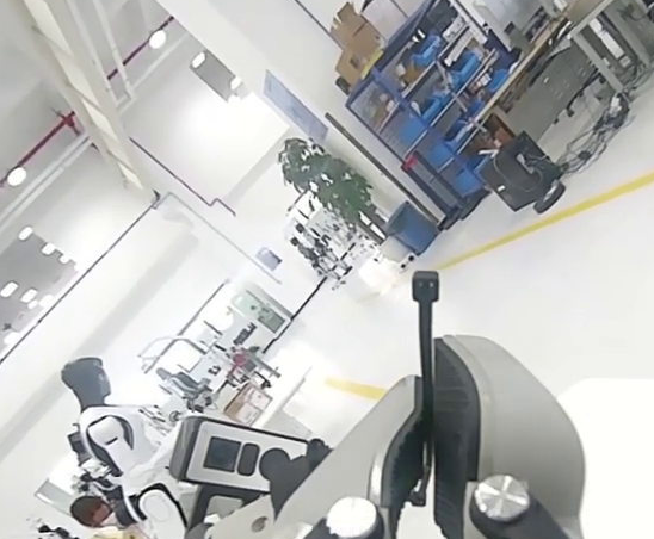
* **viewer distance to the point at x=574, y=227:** 9.2 feet.
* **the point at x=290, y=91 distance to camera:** 18.9 feet.
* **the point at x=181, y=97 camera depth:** 28.7 feet.
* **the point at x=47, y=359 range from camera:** 27.1 feet.
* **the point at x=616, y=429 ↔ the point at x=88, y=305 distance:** 28.4 feet.
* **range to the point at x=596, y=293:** 6.9 feet.
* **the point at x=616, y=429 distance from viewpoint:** 1.5 feet.
